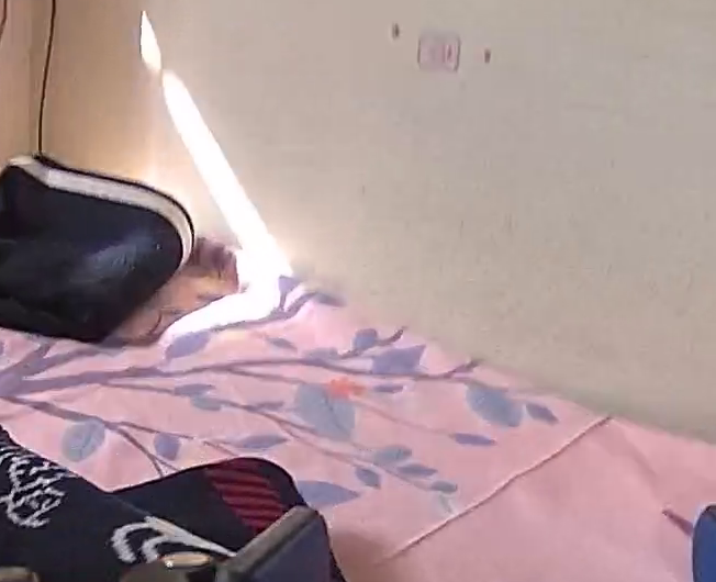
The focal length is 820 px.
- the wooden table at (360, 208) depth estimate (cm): no wooden table visible
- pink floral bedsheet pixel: (505, 490)
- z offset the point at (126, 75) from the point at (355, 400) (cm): 27
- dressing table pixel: can't see any dressing table
